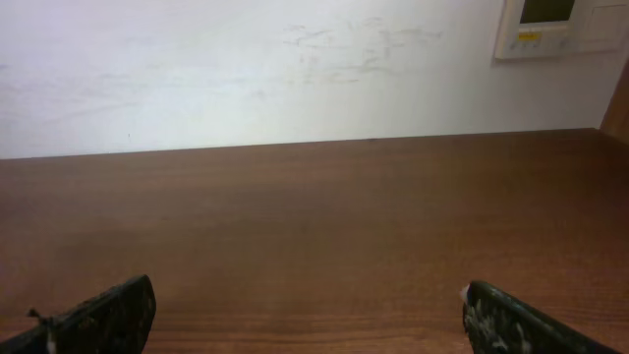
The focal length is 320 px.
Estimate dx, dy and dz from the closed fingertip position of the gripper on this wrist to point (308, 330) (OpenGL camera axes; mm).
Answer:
(-3, -98, -179)

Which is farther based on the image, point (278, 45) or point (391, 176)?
point (278, 45)

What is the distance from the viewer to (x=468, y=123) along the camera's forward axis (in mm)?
622

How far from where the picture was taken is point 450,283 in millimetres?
311

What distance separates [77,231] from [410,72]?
22.52 inches

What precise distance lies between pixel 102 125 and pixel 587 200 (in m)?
0.800

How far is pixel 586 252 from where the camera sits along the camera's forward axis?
1.114 feet

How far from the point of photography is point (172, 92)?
0.579m

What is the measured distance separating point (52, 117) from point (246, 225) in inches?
18.82

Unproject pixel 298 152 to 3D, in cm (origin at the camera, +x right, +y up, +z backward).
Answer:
(-2.5, 4.4, -59.0)

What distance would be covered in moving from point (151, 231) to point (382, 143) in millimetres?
421

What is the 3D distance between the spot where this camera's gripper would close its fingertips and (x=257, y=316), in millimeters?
221

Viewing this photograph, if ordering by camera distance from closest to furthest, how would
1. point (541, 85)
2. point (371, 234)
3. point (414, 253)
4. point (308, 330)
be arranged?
point (308, 330) → point (414, 253) → point (371, 234) → point (541, 85)

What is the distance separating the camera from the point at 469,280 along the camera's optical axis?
31.4 cm

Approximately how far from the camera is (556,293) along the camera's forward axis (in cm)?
29.5

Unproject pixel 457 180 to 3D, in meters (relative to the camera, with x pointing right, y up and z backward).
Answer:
(0.220, -0.006, -0.480)

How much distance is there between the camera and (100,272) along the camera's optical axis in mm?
346

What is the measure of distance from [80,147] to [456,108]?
73.9 cm

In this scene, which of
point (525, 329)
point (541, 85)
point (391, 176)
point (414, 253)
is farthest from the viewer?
point (541, 85)

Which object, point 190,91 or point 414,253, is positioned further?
point 190,91

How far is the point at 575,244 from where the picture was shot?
351mm

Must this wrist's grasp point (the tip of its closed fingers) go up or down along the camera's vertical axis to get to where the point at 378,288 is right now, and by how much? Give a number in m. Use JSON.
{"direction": "down", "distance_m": 0.074}

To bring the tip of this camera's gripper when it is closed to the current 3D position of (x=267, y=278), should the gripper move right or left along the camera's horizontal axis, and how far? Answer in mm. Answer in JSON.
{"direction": "left", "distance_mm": 45}

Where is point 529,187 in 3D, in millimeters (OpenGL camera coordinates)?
(313, -15, -455)

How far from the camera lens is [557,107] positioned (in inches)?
23.99

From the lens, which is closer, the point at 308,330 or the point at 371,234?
the point at 308,330

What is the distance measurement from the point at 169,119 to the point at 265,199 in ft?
0.936
